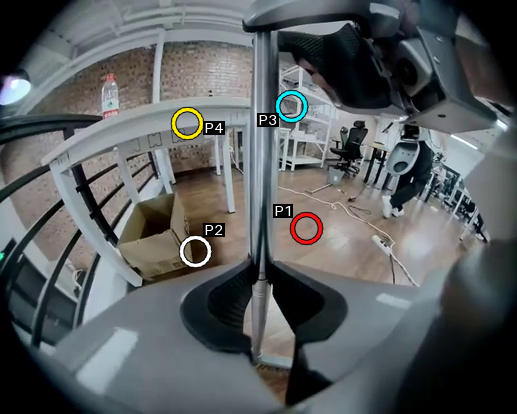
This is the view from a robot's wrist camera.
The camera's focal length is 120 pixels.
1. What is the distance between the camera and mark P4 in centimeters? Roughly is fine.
26 cm
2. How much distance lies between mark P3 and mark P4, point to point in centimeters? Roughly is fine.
280 cm
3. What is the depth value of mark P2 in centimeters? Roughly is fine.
71 cm
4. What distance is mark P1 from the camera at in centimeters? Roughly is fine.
92 cm
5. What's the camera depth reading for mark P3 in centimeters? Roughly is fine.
215 cm
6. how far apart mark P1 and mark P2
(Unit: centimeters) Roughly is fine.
82 cm
